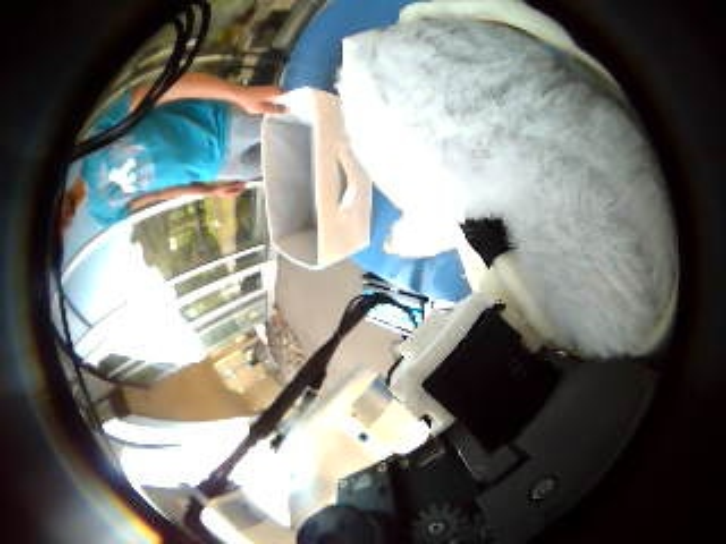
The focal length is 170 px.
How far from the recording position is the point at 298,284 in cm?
270.9

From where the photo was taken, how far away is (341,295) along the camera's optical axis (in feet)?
6.580

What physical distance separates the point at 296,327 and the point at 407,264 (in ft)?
13.023

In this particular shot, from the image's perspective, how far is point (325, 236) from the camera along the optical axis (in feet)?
1.068

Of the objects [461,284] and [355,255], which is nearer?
[461,284]

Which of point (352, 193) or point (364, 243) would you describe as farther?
point (364, 243)

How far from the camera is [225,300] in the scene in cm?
286.8

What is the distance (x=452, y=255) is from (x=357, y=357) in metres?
2.484

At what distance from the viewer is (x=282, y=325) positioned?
4134 millimetres

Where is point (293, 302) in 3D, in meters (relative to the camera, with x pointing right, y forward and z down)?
(-1.293, 3.181, 0.673)

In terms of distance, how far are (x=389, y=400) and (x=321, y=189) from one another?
0.385 meters

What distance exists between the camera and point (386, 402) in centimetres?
25.4

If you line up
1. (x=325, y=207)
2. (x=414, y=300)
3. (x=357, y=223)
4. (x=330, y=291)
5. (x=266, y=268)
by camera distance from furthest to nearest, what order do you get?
(x=266, y=268) > (x=330, y=291) > (x=414, y=300) > (x=357, y=223) > (x=325, y=207)

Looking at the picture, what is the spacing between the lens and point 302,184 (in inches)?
16.11

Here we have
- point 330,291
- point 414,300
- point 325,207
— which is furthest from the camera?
point 330,291

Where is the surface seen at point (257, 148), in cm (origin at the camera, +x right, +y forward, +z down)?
(-43.2, 56.1, -50.0)

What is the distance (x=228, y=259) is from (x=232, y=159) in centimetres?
220.5

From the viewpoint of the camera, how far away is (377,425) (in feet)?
0.751

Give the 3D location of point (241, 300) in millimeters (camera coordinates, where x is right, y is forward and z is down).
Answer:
(-2463, 3107, 674)

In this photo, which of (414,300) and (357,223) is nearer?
(357,223)

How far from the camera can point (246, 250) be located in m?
2.306

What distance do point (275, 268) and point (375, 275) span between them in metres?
3.095

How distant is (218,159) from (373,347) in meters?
2.218
